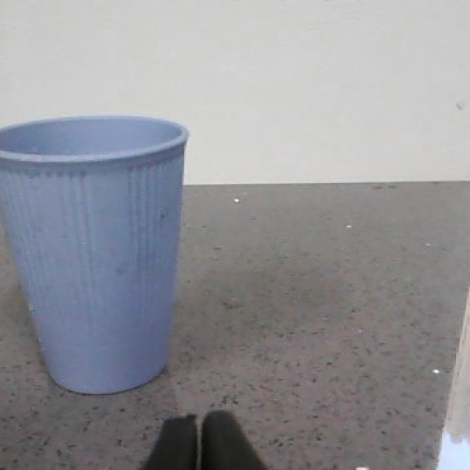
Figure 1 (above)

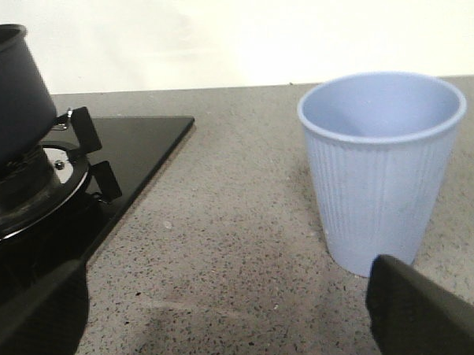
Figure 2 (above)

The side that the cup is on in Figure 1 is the left.
